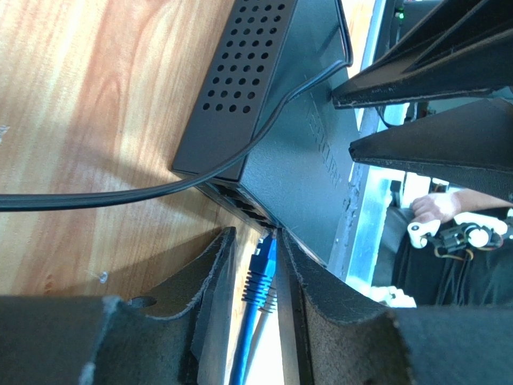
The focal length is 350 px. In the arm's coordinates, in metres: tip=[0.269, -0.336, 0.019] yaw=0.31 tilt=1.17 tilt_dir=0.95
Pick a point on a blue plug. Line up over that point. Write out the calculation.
Blue plug: at (260, 269)
Spot straight below the gripper: (232, 234)
Gap right in the image ≈ 0.001 m
Gap up in the image ≈ -0.015 m
Image right, in the arm's axes = (cos(yaw), sin(yaw)) = (cos(0.31), sin(0.31)) = (0.952, 0.305)
Image up, in the arm's axes = (-sin(yaw), cos(yaw)) = (-0.305, 0.952)
Move = gap right × image right + gap up × image up = 0.001 × (0.952, 0.305) + (-0.015) × (-0.305, 0.952) = (0.006, -0.014) m
Goal = tip + move = (0.269, -0.336) + (0.006, -0.014) = (0.275, -0.350) m
Distance to move = √(0.006² + (-0.014)²) = 0.015 m
Lined up already (within 0.02 m)? 0.015 < 0.02, so yes
